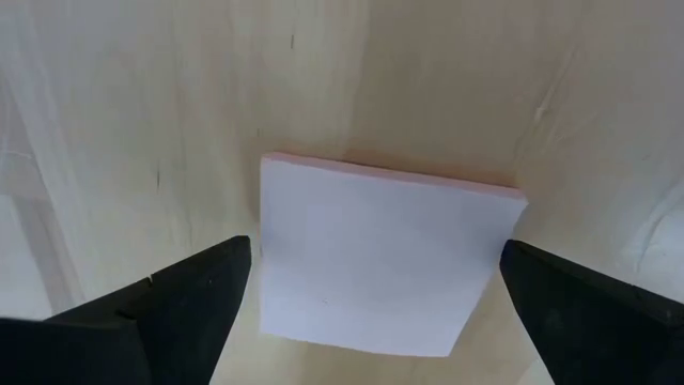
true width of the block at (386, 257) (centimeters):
7.8
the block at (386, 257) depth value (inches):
4.5
